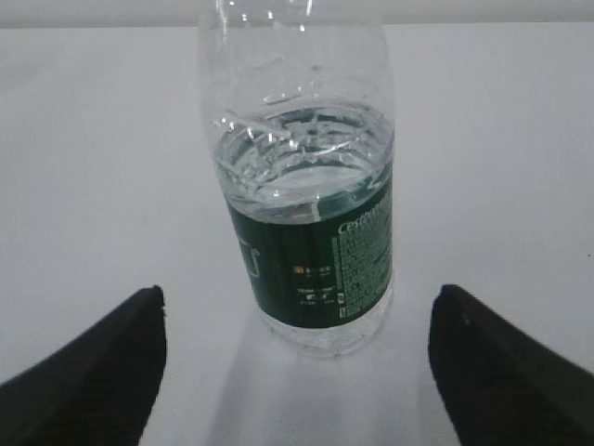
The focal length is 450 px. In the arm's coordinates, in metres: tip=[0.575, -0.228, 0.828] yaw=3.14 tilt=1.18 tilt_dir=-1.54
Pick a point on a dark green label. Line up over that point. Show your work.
Dark green label: pixel (320, 255)
Spot straight below the gripper: (307, 404)
Error right in the picture ≈ 0.008 m
Error up in the picture ≈ 0.023 m
Picture right, in the arm's axes = (cos(yaw), sin(yaw)) = (cos(3.14), sin(3.14)) = (-1.000, 0.002)
Picture up, in the arm's axes = (-sin(yaw), cos(yaw)) = (-0.002, -1.000)
Move = error right × picture right + error up × picture up = 0.008 × (-1.000, 0.002) + 0.023 × (-0.002, -1.000) = (-0.008, -0.023) m
Goal = tip + move = (0.575, -0.228) + (-0.008, -0.023) = (0.567, -0.251) m
Length of the move = √((-0.008)² + (-0.023)²) = 0.024 m
Lined up already (within 0.02 m)? 0.024 ≥ 0.02, so no
